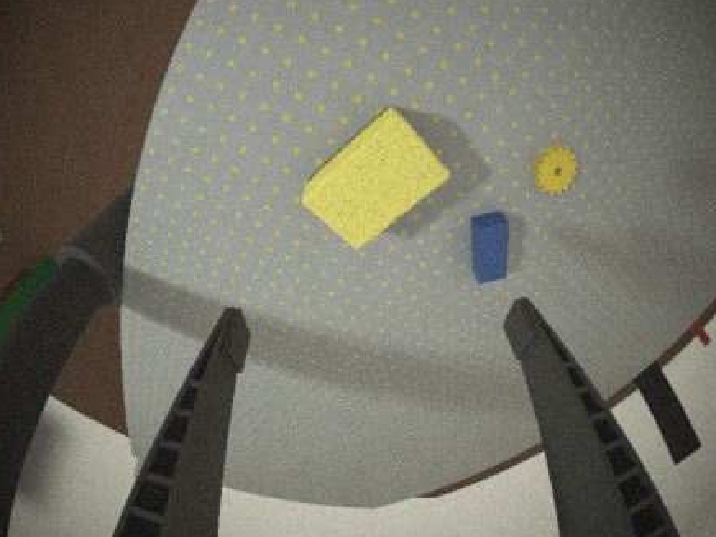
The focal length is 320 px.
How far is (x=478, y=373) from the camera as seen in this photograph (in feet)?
1.349

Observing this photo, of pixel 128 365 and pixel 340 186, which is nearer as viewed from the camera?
pixel 340 186

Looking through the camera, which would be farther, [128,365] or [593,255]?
[128,365]

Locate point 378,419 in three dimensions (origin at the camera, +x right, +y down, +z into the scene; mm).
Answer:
(34, 247, 482)

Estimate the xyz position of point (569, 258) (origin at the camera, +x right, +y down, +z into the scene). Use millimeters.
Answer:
(227, -8, 291)

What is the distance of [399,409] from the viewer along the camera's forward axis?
18.20 inches

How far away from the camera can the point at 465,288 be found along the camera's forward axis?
30.7cm

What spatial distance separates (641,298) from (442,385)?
13.28 inches

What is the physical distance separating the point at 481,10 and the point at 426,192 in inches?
5.48

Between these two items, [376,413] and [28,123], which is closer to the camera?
[376,413]

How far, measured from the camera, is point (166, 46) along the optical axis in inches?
29.43

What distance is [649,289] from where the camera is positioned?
0.338 meters

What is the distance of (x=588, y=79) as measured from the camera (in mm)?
178

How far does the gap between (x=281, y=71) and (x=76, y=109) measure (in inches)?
53.23

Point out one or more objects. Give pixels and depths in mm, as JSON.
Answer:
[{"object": "gear", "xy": [549, 166], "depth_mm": 220}, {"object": "block", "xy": [490, 247], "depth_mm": 250}, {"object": "sponge", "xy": [373, 179], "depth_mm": 196}]

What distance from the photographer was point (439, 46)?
0.568 feet

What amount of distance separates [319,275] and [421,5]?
0.771 feet

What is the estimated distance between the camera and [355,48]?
0.174 metres
